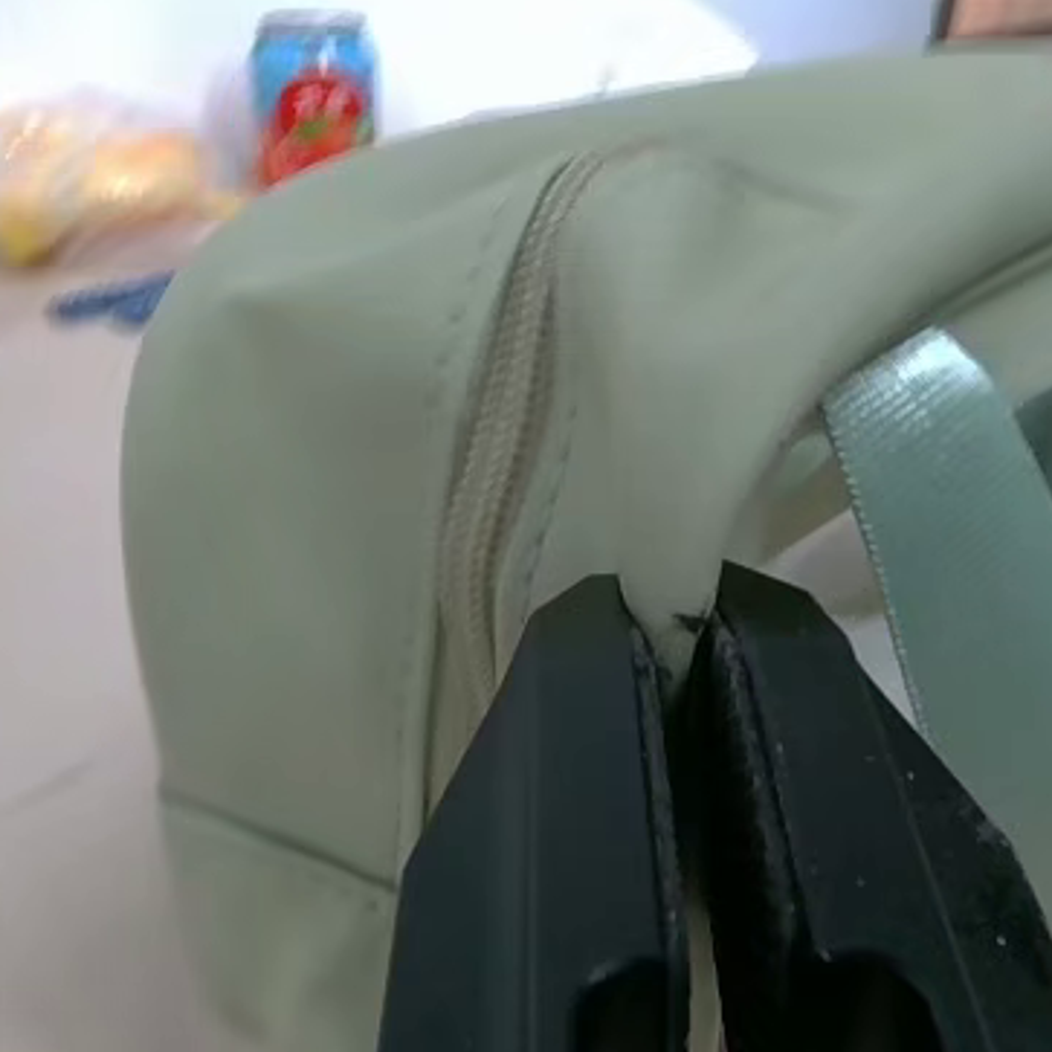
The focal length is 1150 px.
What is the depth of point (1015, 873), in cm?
6.5
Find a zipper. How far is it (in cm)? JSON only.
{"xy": [505, 430], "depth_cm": 10.4}
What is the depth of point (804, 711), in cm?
7.2
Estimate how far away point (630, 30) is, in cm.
53.1
